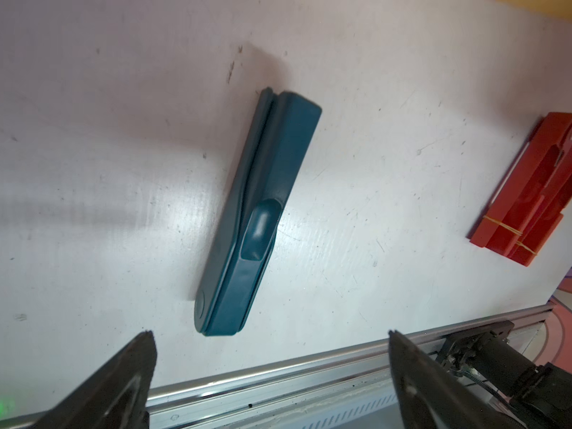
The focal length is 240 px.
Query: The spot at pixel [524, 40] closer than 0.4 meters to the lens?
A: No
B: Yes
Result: B: Yes
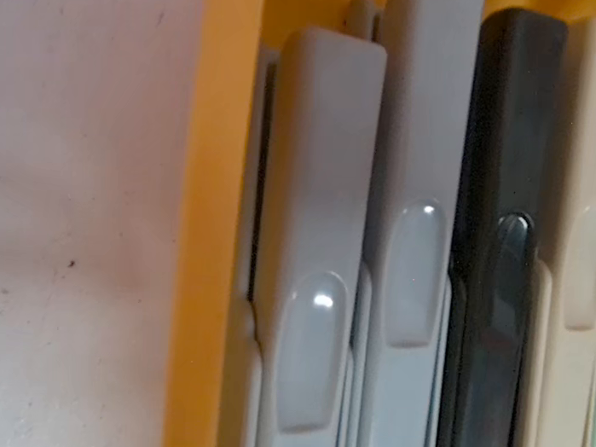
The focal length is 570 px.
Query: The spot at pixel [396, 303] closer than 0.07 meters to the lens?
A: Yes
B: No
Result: B: No
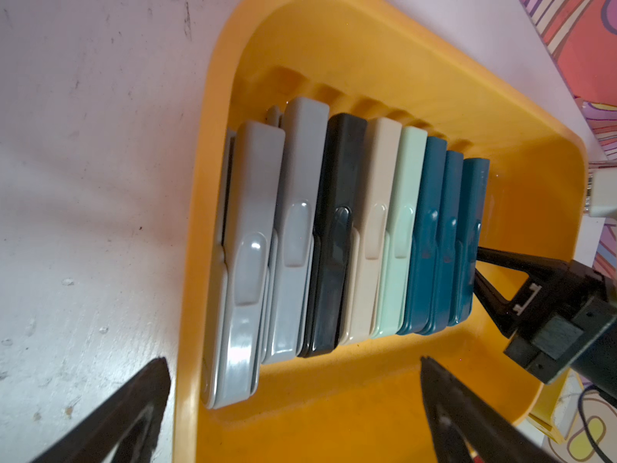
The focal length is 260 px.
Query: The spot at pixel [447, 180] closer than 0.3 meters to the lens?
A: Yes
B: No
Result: A: Yes
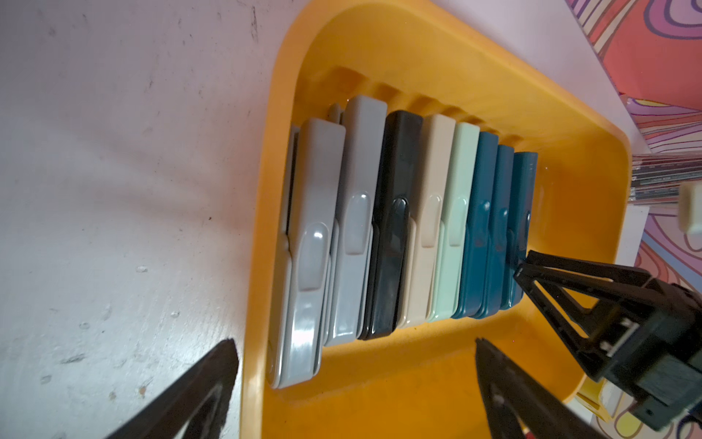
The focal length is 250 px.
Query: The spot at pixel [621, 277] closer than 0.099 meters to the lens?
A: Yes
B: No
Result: B: No
